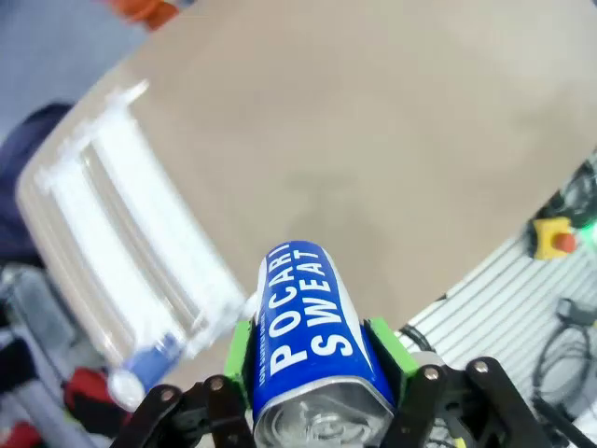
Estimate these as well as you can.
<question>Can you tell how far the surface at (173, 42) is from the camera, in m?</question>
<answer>0.43 m, roughly.</answer>
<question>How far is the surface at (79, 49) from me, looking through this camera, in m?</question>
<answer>About 1.20 m.</answer>
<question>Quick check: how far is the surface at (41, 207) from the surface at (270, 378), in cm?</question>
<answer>Around 58 cm.</answer>
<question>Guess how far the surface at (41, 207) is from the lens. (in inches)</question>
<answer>18 in.</answer>
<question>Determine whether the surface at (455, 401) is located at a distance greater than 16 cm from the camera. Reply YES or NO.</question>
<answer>NO</answer>
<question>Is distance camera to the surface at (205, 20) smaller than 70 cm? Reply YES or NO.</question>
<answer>YES</answer>
